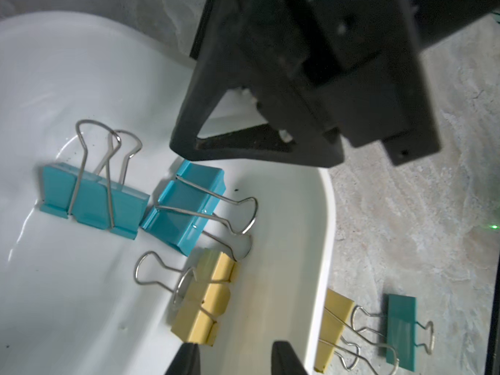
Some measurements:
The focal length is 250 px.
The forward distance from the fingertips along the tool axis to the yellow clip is 5 centimetres.
